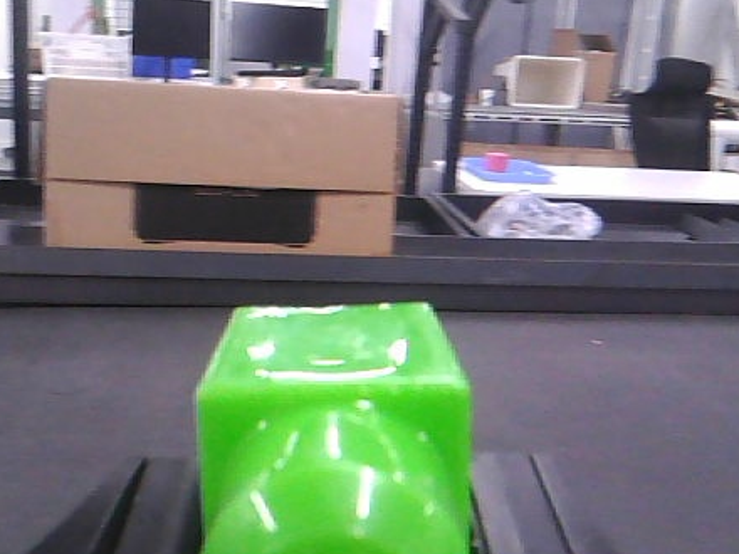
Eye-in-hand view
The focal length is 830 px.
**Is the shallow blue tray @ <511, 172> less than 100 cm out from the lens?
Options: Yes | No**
No

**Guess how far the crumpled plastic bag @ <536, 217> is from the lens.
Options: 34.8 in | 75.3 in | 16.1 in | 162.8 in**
75.3 in

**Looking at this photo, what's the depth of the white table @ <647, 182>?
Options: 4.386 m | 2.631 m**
2.631 m

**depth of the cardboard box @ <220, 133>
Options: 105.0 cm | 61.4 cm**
105.0 cm

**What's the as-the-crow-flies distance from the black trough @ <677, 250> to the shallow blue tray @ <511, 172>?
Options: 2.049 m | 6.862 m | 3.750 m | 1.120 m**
1.120 m

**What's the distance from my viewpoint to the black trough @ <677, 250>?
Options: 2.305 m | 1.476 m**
1.476 m

